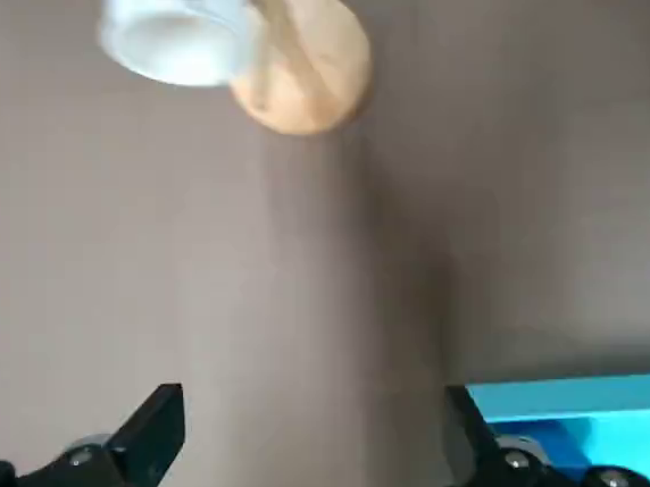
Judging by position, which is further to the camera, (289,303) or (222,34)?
(289,303)

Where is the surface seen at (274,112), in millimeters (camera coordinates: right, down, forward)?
(-53, -138, 468)

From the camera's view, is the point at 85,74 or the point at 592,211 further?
the point at 85,74

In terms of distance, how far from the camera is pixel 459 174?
0.466 m

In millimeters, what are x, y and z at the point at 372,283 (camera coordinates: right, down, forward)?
(52, 44, 480)

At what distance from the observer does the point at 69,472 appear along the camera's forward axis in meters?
0.093

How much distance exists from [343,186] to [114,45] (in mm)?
253

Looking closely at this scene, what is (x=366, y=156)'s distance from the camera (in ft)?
1.552

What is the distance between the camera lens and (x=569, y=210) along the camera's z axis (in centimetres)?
45.8

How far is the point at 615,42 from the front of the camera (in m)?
0.444

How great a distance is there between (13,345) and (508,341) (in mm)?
565

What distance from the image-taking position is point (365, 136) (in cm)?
47.2

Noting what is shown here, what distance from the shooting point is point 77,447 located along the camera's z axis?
100 mm

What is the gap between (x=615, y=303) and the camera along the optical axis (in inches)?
18.09

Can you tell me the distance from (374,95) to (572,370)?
14.46 inches

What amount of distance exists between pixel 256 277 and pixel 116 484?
41.0 centimetres

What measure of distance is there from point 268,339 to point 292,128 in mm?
232

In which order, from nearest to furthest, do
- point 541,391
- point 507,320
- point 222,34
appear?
point 222,34
point 541,391
point 507,320

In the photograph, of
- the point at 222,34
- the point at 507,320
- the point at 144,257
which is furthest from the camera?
the point at 144,257

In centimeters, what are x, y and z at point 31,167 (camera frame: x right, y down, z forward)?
(-33.2, -8.6, 50.6)

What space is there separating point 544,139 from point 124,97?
457mm

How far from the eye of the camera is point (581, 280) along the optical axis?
1.513 feet
